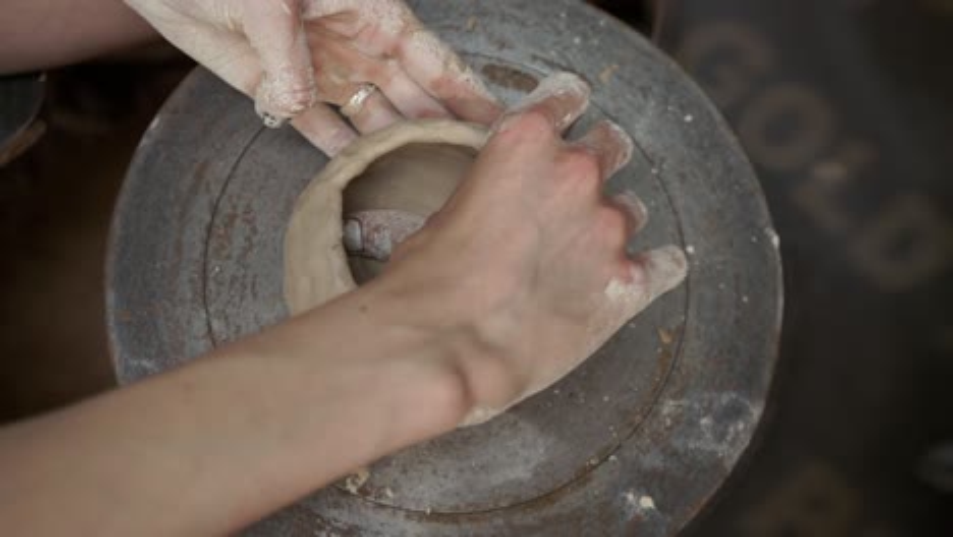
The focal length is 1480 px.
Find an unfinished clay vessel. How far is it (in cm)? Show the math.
Pixel: (371, 190)
Edge pixels: (286, 281), (465, 123)
Span in pixels = sqrt((465 - 286)^2 + (281 - 123)^2) = 239 px
True span: about 10.5 cm
Depth = focal length * true span / span in pixels = 1480 * 10.5 / 239 = 65.0 cm
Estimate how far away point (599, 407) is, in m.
0.687
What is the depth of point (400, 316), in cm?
59.5
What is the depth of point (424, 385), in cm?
58.5
